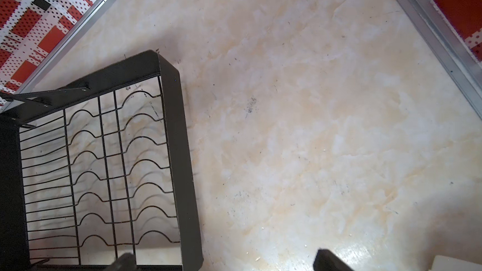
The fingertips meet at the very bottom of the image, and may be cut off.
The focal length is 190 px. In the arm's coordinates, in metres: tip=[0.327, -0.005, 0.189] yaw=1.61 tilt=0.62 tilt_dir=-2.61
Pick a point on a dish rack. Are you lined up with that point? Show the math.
Dish rack: at (90, 173)
Going straight down, the gripper lands at: (265, 209)
Error right in the picture ≈ -0.318 m
Error up in the picture ≈ 0.047 m
Picture right, in the arm's axes = (cos(yaw), sin(yaw)) = (cos(1.61), sin(1.61)) = (-0.039, 0.999)
Picture up, in the arm's axes = (-sin(yaw), cos(yaw)) = (-0.999, -0.039)
Move = error right × picture right + error up × picture up = -0.318 × (-0.039, 0.999) + 0.047 × (-0.999, -0.039) = (-0.035, -0.320) m
New position = tip + move = (0.327, -0.005) + (-0.035, -0.320) = (0.292, -0.325) m
Distance to move = √((-0.035)² + (-0.320)²) = 0.322 m
Lined up (within 0.02 m)? 0.322 ≥ 0.02, so no
